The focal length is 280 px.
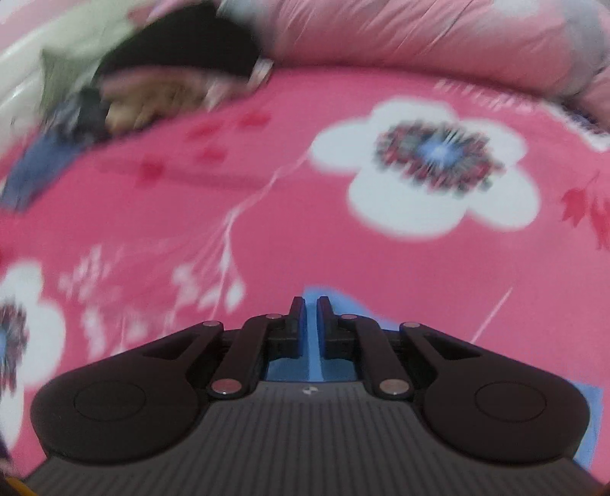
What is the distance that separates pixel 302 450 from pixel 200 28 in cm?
51.8

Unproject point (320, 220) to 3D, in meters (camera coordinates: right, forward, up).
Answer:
(0.008, 0.216, 0.015)

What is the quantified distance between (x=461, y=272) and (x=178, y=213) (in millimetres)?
233

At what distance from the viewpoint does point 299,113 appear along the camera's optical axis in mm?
322

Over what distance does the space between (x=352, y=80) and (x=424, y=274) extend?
31.9 centimetres

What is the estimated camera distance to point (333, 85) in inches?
14.30

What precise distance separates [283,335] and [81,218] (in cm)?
30.1

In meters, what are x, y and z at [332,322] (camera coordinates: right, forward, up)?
(0.008, 0.098, -0.029)

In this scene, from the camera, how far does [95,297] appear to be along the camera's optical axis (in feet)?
0.589

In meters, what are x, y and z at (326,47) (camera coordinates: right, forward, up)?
(0.025, 0.363, 0.293)

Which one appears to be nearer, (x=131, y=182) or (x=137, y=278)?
(x=137, y=278)

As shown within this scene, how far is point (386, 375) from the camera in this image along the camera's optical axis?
0.061m

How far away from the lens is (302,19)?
0.332 metres

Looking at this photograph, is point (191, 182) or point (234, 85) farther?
point (234, 85)

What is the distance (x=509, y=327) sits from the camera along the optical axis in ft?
0.484

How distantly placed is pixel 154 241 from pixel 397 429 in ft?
0.749

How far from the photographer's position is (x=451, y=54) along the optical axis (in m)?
0.310

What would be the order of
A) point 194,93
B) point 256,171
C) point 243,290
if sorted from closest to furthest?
point 243,290 < point 256,171 < point 194,93

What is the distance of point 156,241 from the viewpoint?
21.4 cm

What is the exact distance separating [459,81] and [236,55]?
1.153ft

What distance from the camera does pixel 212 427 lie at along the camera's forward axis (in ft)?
0.142

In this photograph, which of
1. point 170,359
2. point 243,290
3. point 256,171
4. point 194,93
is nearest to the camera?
point 170,359

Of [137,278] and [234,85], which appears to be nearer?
[137,278]
